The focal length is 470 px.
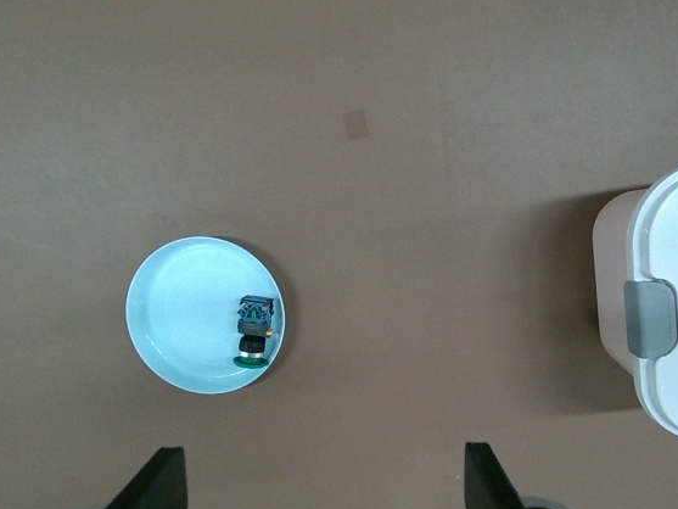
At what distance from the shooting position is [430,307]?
21.08 inches

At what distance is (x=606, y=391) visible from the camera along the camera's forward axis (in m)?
0.528

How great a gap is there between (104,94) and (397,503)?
590 millimetres

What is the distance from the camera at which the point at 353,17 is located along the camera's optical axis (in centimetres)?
50.7

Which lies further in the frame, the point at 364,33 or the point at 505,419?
the point at 505,419

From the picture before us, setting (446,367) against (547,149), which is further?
(446,367)

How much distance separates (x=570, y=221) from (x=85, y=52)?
56.5 centimetres

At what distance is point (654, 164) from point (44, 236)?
2.275ft

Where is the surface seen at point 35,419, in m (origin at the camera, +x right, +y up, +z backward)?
(-0.380, -0.207, -0.594)

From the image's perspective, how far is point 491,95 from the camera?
0.504 meters

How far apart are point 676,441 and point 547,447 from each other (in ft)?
0.491

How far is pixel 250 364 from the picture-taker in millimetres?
529

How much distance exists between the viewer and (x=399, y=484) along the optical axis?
563 millimetres

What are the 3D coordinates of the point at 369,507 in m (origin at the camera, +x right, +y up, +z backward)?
(0.038, -0.314, -0.570)

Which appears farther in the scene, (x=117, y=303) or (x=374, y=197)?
(x=117, y=303)

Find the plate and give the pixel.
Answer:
[185, 330]

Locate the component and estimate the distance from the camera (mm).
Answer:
(255,330), 526 mm

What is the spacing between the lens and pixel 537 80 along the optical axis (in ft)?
1.633

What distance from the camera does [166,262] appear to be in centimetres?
55.2
